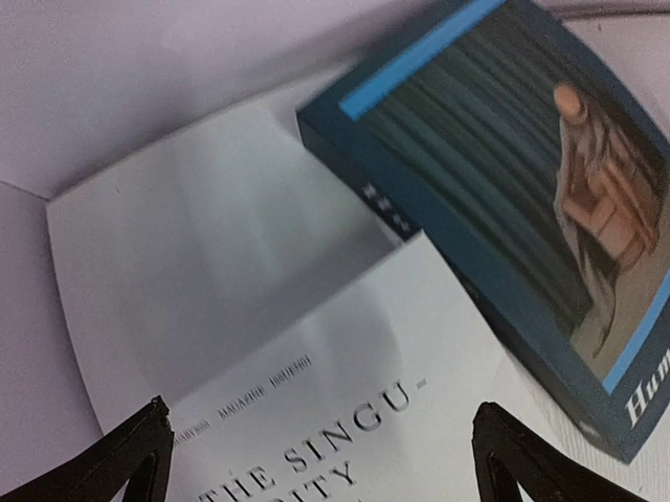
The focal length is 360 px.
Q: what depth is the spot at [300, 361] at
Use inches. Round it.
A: 6 inches
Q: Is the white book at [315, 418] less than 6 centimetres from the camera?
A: no
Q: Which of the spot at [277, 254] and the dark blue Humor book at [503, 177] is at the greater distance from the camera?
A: the spot at [277, 254]
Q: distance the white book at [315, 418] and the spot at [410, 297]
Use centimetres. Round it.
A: 7 centimetres
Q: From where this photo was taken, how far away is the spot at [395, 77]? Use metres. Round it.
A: 0.17 metres
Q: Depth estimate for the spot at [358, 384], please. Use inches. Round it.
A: 6 inches
